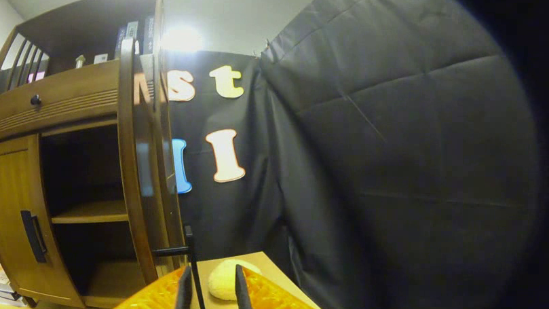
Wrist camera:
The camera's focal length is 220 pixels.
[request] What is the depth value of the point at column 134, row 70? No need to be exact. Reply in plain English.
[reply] The scene depth at the point at column 134, row 70 is 12 centimetres.
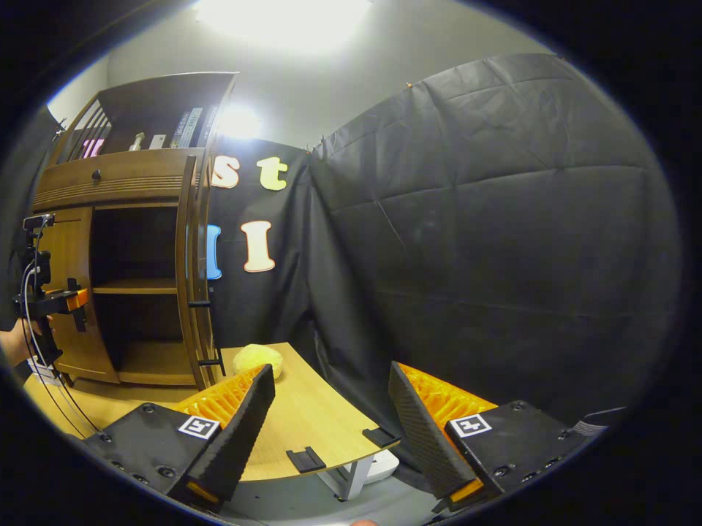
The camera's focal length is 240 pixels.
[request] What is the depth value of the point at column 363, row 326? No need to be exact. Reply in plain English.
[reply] The scene depth at the point at column 363, row 326 is 98 centimetres.
